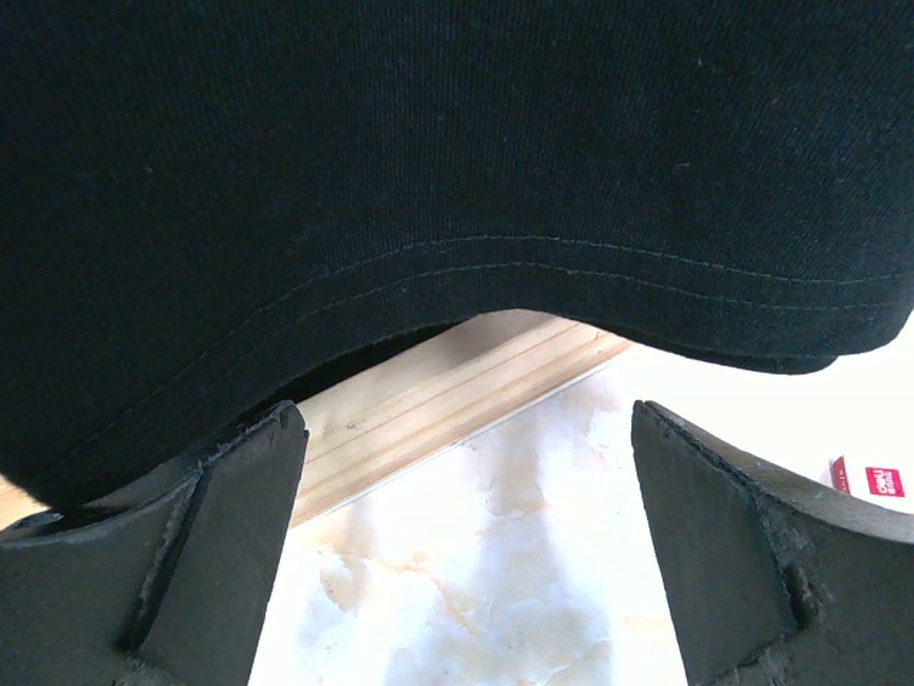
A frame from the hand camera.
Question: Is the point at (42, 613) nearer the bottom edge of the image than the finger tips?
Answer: yes

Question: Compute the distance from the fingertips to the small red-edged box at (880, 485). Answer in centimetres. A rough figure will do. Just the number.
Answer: 15

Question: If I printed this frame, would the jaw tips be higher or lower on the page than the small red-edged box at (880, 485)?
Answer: higher

